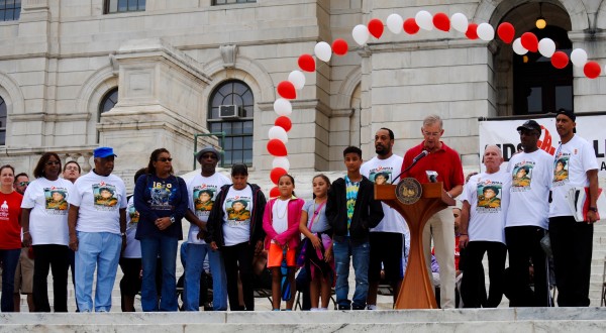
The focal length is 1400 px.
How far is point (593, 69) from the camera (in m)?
23.234
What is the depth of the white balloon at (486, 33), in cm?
2380.5
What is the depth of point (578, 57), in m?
23.031
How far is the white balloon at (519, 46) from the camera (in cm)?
2317.2
